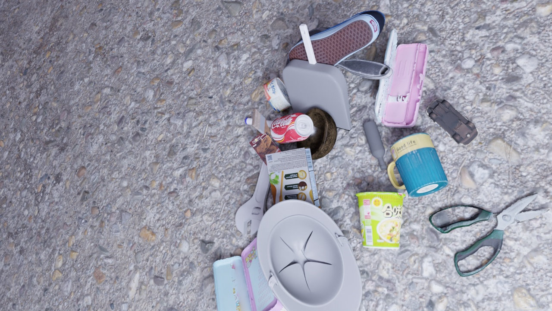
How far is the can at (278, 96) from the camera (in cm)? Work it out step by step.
Opposite edges: (269, 80), (284, 110)
Real size ≈ 8.4 cm
Size in pixels = √((284 − 269)² + (110 − 80)²) = 34 px
Focal length ≈ 400 px
Distance from the camera = focal length × real size ÷ size in pixels = 400 × 8.4 ÷ 34 = 98.8 cm
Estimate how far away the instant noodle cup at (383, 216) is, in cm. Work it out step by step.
Opposite edges: (380, 192), (381, 248)
Real size ≈ 11.4 cm
Size in pixels = √((381 − 380)² + (248 − 192)²) = 56 px
Distance from the camera = focal length × real size ÷ size in pixels = 400 × 11.4 ÷ 56 = 81.4 cm
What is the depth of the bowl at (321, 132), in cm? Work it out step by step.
Opposite edges: (326, 112), (312, 159)
Real size ≈ 11.6 cm
Size in pixels = √((326 − 312)² + (159 − 112)²) = 49 px
Distance from the camera = focal length × real size ÷ size in pixels = 400 × 11.6 ÷ 49 = 94.7 cm
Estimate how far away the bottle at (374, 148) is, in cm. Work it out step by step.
Opposite edges: (367, 120), (384, 169)
Real size ≈ 11.5 cm
Size in pixels = √((384 − 367)² + (169 − 120)²) = 52 px
Distance from the camera = focal length × real size ÷ size in pixels = 400 × 11.5 ÷ 52 = 88.5 cm
